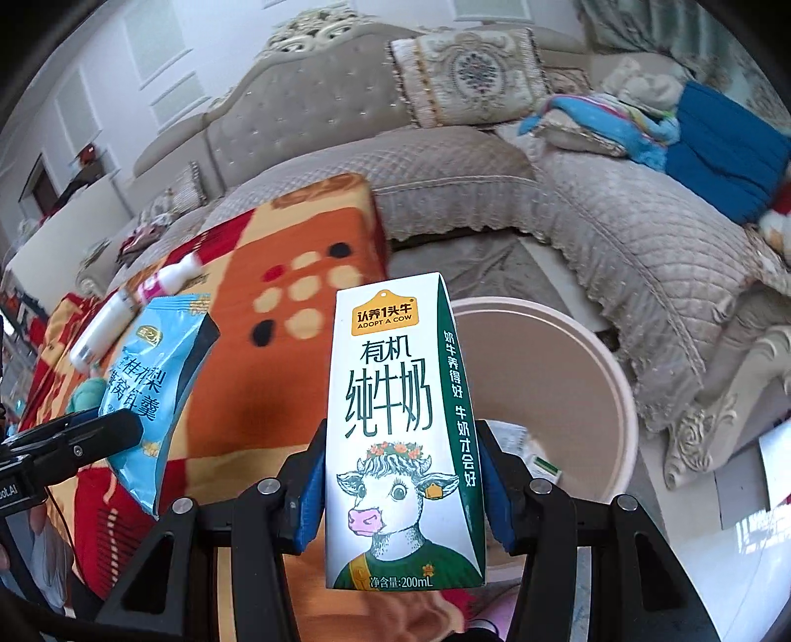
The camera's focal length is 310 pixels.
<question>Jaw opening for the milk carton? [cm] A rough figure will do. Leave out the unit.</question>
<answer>5</answer>
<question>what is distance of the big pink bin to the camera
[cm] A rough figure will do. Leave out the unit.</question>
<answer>21</answer>
